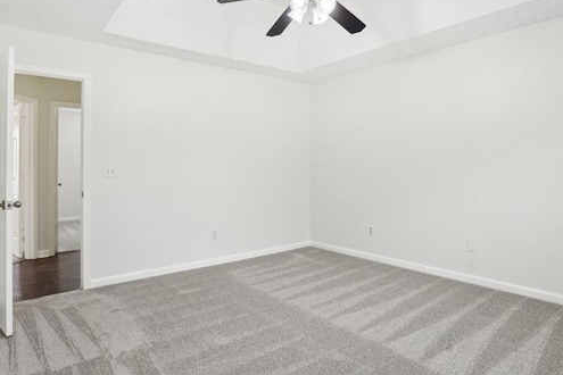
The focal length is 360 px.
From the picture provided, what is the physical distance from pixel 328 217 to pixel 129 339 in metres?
3.10

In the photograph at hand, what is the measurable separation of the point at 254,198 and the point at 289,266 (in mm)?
1004

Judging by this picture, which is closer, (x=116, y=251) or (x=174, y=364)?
(x=174, y=364)

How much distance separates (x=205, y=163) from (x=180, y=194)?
47cm

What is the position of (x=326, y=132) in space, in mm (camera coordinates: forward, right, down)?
(4952, 625, -761)

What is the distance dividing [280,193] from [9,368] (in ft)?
11.1

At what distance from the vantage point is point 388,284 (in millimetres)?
3554

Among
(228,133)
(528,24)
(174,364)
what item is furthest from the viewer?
(228,133)

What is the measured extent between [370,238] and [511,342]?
2179 millimetres

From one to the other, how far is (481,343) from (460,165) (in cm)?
182

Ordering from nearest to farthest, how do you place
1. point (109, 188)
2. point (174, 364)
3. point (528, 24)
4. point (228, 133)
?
point (174, 364) < point (528, 24) < point (109, 188) < point (228, 133)

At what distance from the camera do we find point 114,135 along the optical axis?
3.61 meters

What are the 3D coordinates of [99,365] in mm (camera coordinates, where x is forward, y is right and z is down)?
(2146, -1051, 1025)

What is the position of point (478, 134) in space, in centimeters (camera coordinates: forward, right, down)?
(346, 189, -51)

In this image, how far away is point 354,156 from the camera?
461 centimetres

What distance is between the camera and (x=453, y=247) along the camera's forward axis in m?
3.73

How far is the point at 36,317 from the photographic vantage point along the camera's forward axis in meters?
2.82

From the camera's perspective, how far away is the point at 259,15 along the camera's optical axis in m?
4.11

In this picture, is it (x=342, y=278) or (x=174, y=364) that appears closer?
(x=174, y=364)

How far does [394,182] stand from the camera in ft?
13.8

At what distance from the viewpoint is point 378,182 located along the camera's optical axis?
173 inches

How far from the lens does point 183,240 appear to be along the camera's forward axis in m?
4.10

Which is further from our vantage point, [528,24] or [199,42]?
[199,42]
